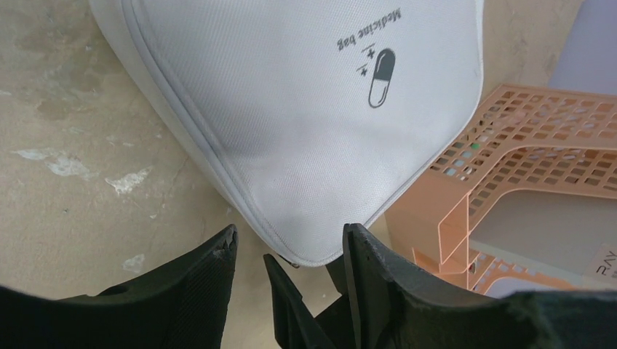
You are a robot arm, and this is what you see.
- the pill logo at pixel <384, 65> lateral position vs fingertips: 57 millimeters to the right
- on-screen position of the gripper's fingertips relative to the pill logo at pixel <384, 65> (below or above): below
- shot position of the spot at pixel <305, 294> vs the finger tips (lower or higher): lower
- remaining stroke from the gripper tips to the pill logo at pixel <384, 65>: 120 millimeters
